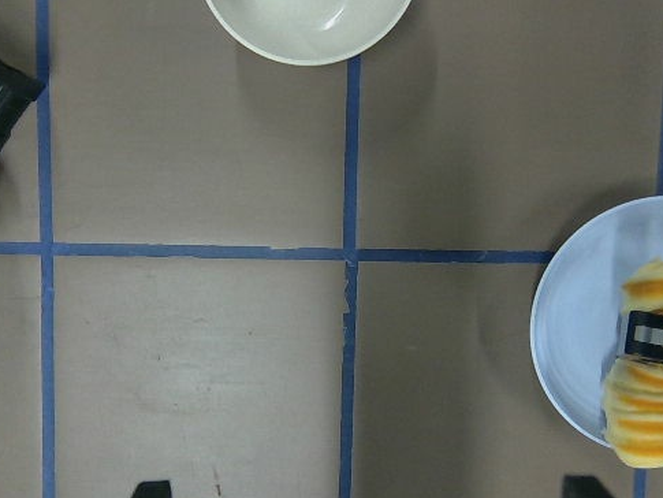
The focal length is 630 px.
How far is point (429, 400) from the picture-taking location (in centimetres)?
51.2

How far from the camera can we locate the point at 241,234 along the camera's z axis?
19.68 inches

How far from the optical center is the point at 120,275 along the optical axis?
1.637ft

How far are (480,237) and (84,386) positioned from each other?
1.112 ft

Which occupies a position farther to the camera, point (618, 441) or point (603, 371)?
point (603, 371)

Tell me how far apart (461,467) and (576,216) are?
221 millimetres

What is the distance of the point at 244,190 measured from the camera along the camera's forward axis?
1.633 ft

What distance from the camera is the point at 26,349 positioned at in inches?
19.70

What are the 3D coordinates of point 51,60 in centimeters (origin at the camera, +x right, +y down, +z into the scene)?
(-21.7, -14.5, 48.8)

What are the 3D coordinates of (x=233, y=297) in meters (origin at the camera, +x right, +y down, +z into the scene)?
(-0.078, 0.039, 0.503)

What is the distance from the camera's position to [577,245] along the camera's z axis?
1.612 feet

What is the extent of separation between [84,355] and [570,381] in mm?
389

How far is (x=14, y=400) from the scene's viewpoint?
50.2 centimetres

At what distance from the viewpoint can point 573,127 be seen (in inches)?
19.76

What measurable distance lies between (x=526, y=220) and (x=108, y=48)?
35.2 cm

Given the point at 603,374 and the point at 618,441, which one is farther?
the point at 603,374
